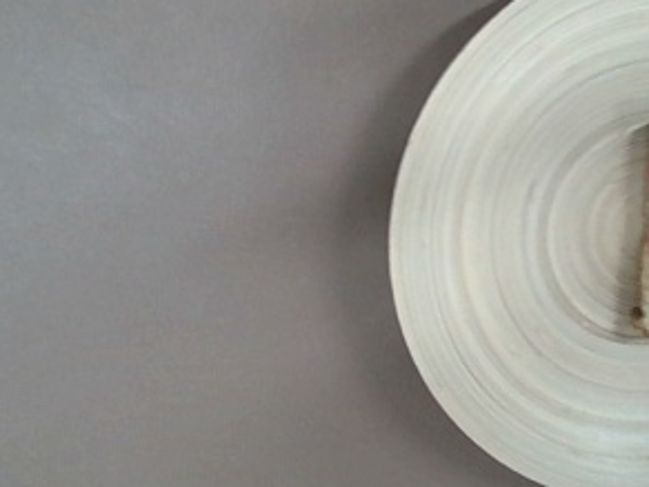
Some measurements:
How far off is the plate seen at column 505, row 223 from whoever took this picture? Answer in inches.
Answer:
17.9 in
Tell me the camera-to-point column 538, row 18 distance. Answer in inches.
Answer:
16.3 in
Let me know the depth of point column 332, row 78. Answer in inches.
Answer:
17.9 in
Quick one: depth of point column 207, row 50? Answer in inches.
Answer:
17.7 in
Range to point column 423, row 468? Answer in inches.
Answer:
19.8 in
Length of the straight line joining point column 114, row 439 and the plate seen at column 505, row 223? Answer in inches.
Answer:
9.6 in
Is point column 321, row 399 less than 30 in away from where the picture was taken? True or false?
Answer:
True
